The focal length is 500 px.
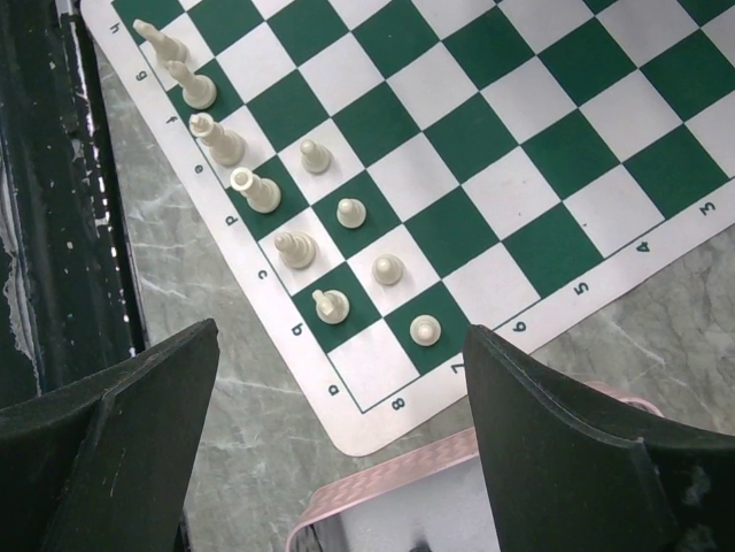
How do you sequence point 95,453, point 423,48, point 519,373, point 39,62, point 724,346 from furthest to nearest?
point 39,62, point 423,48, point 724,346, point 519,373, point 95,453

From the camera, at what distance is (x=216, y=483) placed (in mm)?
273

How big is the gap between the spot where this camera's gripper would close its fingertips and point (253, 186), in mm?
126

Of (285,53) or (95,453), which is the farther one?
(285,53)

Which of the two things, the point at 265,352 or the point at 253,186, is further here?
the point at 265,352

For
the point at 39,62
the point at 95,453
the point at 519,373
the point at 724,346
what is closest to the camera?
the point at 95,453

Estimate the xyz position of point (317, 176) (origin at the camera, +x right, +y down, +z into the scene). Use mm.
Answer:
(-28, -56, 280)

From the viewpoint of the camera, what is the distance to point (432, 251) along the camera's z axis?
0.268 m

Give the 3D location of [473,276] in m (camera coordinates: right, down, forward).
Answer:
(0.056, 0.000, 0.264)

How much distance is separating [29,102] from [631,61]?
358 mm

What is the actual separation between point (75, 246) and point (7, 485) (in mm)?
275

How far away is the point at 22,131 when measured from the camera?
0.308 m

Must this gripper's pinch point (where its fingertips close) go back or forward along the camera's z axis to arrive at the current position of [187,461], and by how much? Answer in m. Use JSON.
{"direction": "back", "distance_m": 0.026}

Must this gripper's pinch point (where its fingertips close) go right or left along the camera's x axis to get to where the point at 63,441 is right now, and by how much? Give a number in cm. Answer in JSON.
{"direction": "left", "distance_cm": 3.6}

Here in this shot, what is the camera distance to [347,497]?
0.732 ft

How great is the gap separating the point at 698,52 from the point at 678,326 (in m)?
0.142

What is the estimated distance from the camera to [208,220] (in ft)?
0.940

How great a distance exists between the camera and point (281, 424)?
0.272 meters

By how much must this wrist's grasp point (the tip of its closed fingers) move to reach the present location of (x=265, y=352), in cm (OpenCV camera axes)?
(-4.8, 2.4, 12.7)

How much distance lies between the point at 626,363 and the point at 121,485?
23.9cm

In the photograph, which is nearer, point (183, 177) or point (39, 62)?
point (183, 177)

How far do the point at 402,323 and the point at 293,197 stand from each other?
93 millimetres

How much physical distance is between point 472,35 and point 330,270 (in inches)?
6.00

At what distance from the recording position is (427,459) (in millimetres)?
233

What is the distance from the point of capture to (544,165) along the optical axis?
264mm

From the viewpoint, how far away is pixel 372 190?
27.5cm

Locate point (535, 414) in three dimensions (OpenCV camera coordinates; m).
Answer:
(0.030, 0.025, 0.089)
